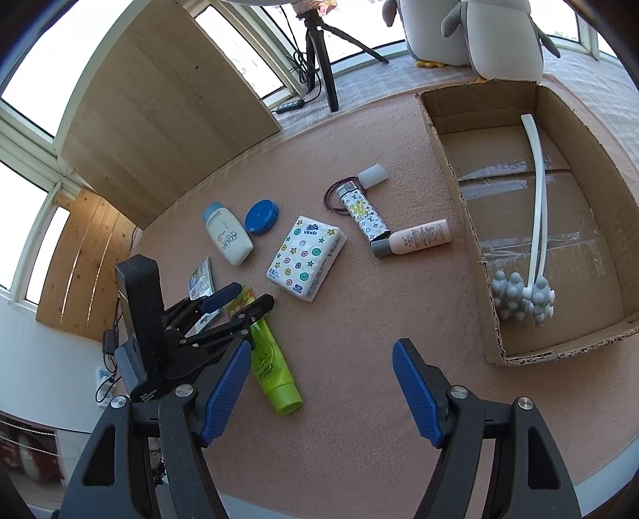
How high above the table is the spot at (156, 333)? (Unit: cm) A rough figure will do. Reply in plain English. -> It's 12 centimetres up.
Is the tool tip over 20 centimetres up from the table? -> No.
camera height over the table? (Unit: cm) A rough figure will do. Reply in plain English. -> It's 20 centimetres up.
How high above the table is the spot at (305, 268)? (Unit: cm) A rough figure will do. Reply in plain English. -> Its height is 3 centimetres.
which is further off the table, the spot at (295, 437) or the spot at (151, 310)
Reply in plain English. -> The spot at (151, 310) is higher.
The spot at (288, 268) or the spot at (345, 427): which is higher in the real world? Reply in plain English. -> The spot at (288, 268) is higher.
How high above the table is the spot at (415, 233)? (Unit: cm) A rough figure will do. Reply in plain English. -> Its height is 2 centimetres.
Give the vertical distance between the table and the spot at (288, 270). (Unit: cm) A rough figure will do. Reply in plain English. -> It's 3 centimetres up.
